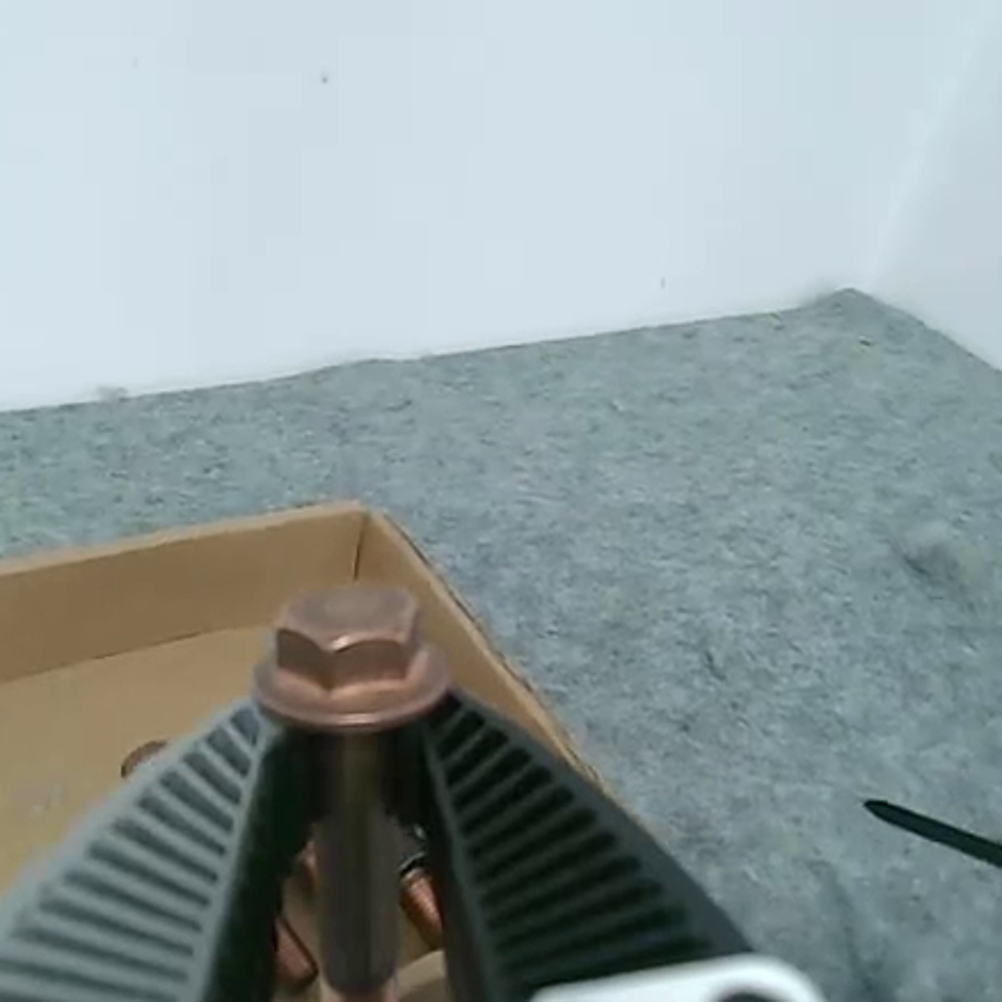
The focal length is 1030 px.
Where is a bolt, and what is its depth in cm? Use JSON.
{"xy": [353, 662], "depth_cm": 11.0}
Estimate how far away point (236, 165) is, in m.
0.41
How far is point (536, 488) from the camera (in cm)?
44.6
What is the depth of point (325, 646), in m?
0.11
